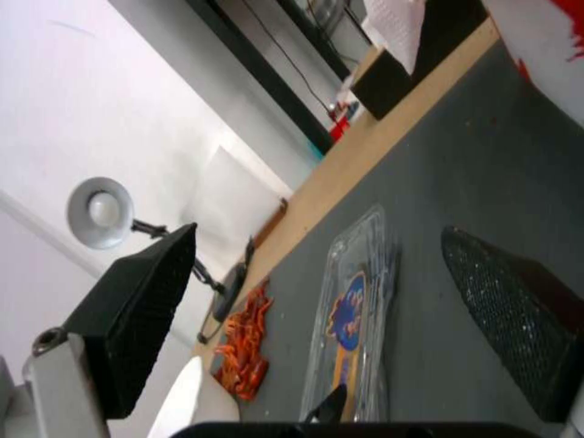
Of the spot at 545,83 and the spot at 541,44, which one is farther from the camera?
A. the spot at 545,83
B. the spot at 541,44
A.
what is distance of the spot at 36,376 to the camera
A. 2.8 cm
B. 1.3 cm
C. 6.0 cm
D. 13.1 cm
C.
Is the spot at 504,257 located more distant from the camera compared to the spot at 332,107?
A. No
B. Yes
A.
